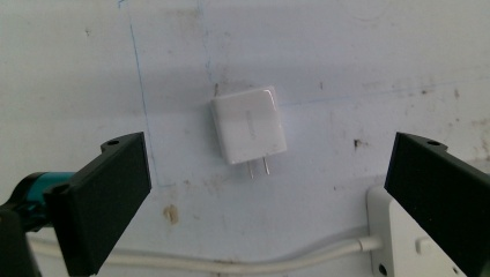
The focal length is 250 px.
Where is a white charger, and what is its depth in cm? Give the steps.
Location: (245, 111)
Opposite edges: (220, 139), (281, 127)
Apparent size = √((281 - 220)² + (139 - 127)²) = 62 px
Physical size ≈ 4.5 cm
Distance from the camera = focal length · physical size / apparent size = 250 · 4.5 / 62 = 18.1 cm
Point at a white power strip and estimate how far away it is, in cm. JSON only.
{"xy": [410, 256], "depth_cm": 19.5}
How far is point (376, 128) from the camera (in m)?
0.215
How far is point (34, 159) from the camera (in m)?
0.186
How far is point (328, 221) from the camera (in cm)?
21.6
